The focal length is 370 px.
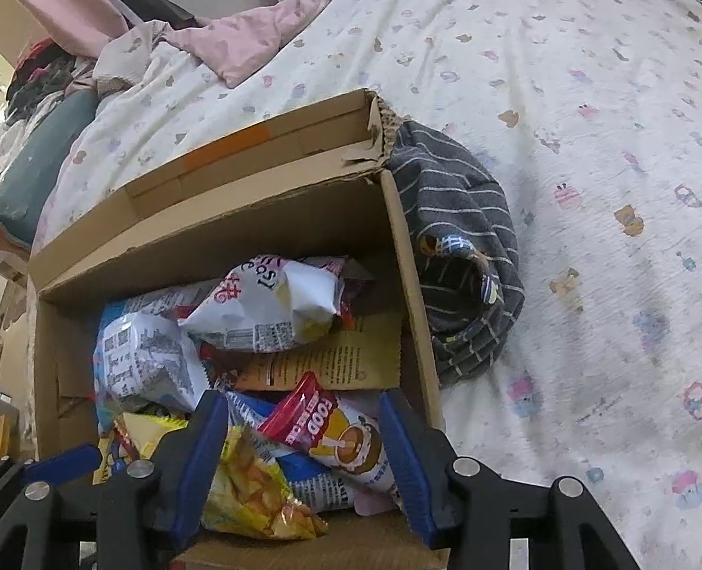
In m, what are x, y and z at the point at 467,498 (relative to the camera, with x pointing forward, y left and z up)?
(0.069, -0.027, -0.046)

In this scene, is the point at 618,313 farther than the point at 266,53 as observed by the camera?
No

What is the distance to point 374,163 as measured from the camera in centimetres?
17.1

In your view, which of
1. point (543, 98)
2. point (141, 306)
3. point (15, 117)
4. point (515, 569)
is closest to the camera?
point (515, 569)

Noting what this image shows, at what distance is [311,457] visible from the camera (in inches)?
7.32

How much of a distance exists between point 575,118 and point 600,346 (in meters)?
0.207

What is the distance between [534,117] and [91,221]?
437mm

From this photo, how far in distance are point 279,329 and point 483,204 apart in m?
0.163

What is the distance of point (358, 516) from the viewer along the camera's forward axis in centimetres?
19.4

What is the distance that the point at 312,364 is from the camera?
214 mm

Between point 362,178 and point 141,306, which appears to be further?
point 141,306

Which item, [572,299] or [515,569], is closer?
[515,569]

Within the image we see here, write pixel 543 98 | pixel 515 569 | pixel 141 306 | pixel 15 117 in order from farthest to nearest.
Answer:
pixel 15 117
pixel 543 98
pixel 141 306
pixel 515 569

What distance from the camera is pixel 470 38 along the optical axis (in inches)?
15.83

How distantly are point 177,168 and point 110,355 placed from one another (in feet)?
0.743

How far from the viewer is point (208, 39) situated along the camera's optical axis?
0.620 metres

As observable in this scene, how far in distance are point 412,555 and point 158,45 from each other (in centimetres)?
98.0

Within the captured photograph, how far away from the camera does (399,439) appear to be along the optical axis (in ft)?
0.308

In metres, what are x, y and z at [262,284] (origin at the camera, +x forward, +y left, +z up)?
(0.197, 0.048, 0.001)

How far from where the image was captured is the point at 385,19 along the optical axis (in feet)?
1.601

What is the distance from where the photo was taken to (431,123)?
348mm

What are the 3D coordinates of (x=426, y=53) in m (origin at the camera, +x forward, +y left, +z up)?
(0.411, -0.109, 0.306)

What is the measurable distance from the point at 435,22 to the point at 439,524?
24.10 inches
